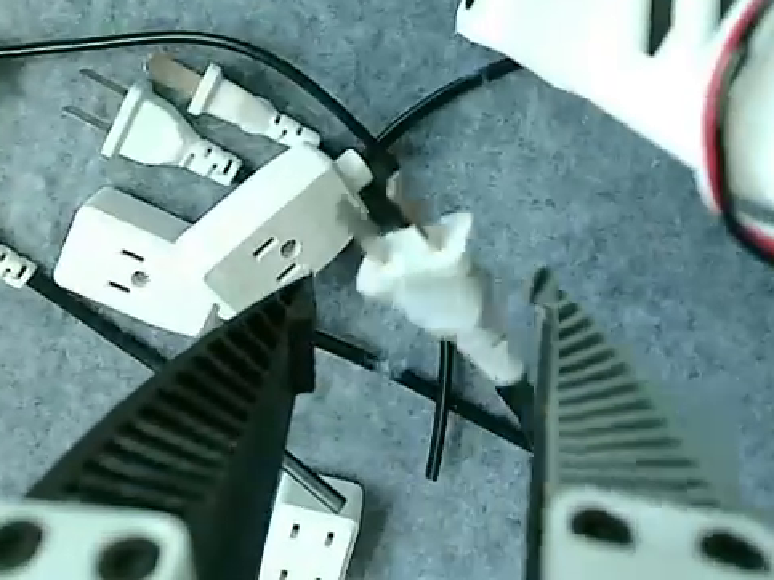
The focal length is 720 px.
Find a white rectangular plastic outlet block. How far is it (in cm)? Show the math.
Position in the image: (114, 260)
Edge pixels: (125, 312), (167, 213)
Span in pixels = √((167 - 125)² + (312 - 213)²) = 108 px
Physical span ≈ 3.3 cm
Distance = focal length · physical span / span in pixels = 720 · 3.3 / 108 = 22.0 cm
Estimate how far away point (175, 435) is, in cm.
9.3
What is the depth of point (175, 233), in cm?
22.5
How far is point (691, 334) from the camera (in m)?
0.23
